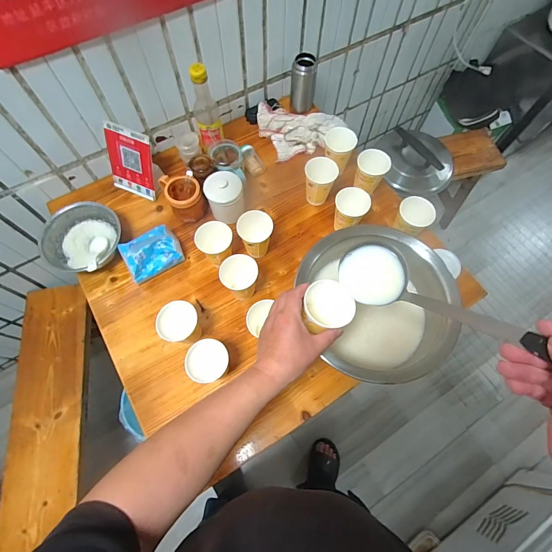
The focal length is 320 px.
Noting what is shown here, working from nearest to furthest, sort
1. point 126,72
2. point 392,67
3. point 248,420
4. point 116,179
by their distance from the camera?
point 248,420, point 126,72, point 116,179, point 392,67

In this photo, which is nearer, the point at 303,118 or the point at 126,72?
the point at 126,72

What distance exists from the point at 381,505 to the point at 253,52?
1.483 m

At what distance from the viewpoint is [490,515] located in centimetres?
105.6

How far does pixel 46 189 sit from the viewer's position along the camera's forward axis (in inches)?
32.43

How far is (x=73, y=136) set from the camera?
755mm

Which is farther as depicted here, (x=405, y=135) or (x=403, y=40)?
(x=405, y=135)

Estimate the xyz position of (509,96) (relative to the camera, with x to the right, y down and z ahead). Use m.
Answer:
(0.970, -0.744, 1.343)

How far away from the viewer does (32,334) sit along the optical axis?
1016 millimetres

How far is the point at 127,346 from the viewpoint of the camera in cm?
71.9

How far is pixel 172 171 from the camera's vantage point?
0.889 m

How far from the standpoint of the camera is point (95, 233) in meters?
0.806

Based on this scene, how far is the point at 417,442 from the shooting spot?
1.219m

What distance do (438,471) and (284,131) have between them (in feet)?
4.318

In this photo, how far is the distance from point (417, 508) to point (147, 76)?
5.181 feet

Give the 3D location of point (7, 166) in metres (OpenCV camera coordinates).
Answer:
(-0.604, -0.246, 0.728)

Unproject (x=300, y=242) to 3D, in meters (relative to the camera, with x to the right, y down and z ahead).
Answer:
(0.060, -0.083, 0.803)

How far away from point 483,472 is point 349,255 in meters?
1.207

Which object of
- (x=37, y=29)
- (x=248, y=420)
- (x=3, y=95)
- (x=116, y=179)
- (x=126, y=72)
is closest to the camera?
(x=248, y=420)

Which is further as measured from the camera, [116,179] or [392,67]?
[392,67]

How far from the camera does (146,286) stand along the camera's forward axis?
2.517 feet

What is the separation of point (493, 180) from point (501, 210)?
0.171 metres

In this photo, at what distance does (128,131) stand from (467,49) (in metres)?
1.291
